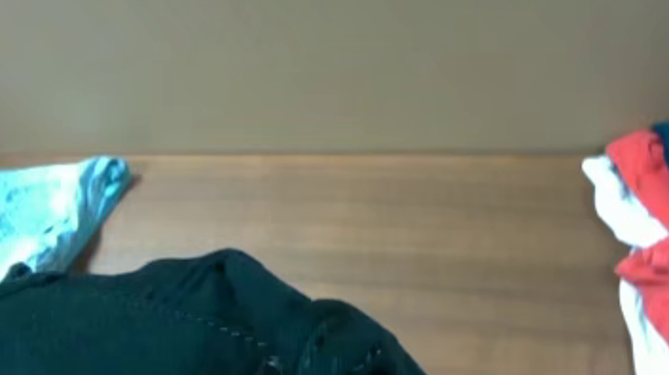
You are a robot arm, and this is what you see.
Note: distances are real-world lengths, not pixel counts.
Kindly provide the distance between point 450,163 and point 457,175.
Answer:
About 25 mm.
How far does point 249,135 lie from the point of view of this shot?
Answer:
About 935 mm.
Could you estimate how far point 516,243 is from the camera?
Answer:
About 756 mm.
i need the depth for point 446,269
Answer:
About 749 mm.
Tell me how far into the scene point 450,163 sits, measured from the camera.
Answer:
About 869 mm.
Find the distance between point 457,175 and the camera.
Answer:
About 852 mm.
